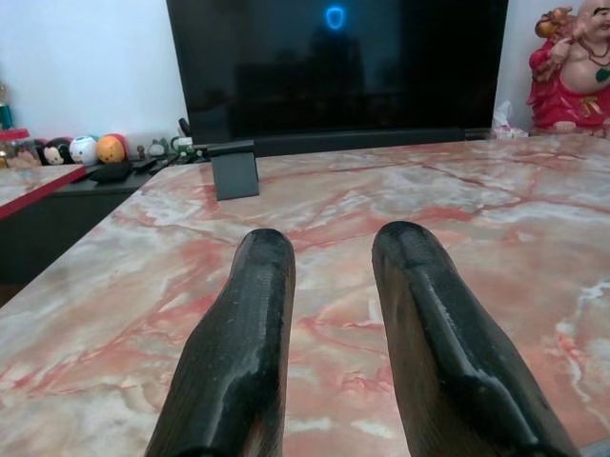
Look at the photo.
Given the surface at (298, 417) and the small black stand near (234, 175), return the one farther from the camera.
The small black stand near (234, 175).
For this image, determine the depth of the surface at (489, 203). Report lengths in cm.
49 centimetres.
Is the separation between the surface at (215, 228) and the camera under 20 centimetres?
No.
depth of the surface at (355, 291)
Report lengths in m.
0.34 metres.
